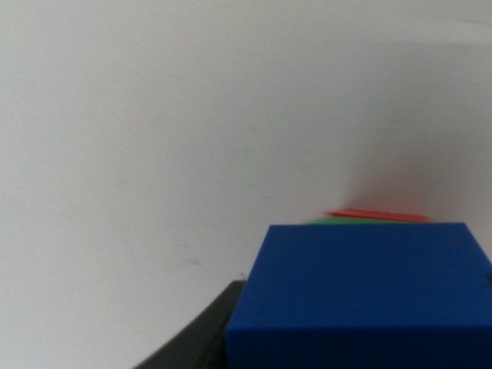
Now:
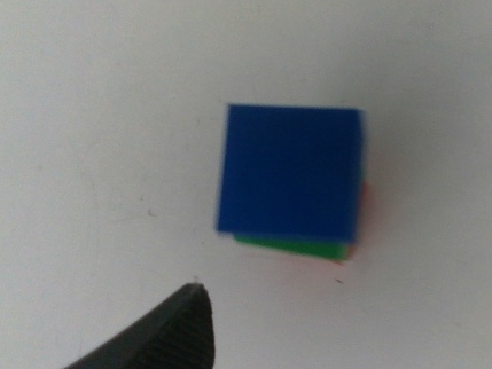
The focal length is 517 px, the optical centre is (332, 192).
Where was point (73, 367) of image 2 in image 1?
on the gripper
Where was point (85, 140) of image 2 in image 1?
[119, 179]
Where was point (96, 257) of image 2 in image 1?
[149, 310]
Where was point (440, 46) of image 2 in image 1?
out of view
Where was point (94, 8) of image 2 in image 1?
[109, 21]
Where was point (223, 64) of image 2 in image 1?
[266, 78]
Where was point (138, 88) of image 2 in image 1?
[171, 114]
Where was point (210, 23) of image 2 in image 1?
[246, 29]
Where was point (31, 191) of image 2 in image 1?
[68, 241]
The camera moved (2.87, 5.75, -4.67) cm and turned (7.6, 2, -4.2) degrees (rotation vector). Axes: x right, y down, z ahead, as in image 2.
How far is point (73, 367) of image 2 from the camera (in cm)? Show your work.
In image 1: it moves with the camera, so can't triangulate
Depth by eye: about 8.3 cm
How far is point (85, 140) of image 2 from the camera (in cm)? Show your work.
In image 1: (119, 179)
Lens distortion: small
Corrected for the turn = (119, 179) rotated by (-7.6, -2, 4.2) degrees = (96, 231)
Shift in y = 231 - 140 = 91 px
Pixels from centre = 231 - 192 = 39 px
Depth = (focal length * move down - pixels from centre * move ahead) / shift = (517 * 5.75 - 39 * (-4.67)) / 91 = (2972.75 - (-182.13)) / 91 = 3154.88 / 91 = 34.7 cm
